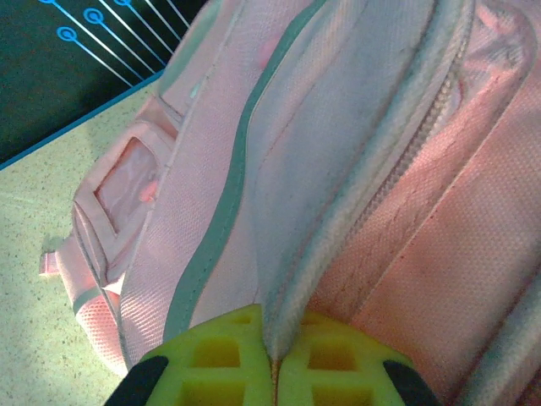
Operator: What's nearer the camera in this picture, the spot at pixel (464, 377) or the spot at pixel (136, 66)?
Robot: the spot at pixel (464, 377)
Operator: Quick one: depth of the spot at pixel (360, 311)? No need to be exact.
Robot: roughly 81 mm
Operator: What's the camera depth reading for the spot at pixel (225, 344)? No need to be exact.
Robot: roughly 70 mm
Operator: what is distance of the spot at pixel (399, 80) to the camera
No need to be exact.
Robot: roughly 69 mm
